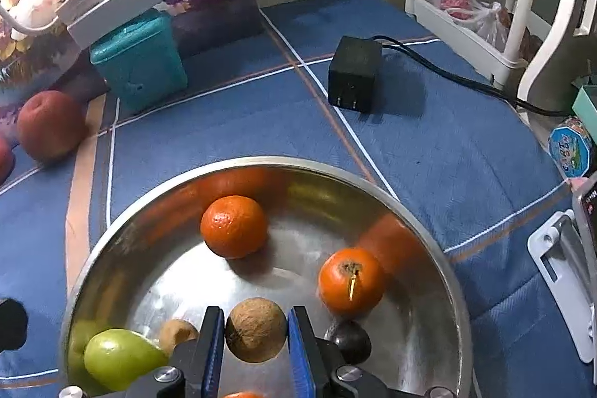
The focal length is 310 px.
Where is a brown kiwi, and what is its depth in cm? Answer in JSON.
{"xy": [256, 330], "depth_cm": 11.4}
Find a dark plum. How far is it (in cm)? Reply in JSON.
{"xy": [350, 340], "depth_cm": 14.7}
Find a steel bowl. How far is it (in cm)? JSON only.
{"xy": [432, 242], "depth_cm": 14.7}
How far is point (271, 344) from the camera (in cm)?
11.5
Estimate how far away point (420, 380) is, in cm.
13.8
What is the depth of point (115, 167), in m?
0.26
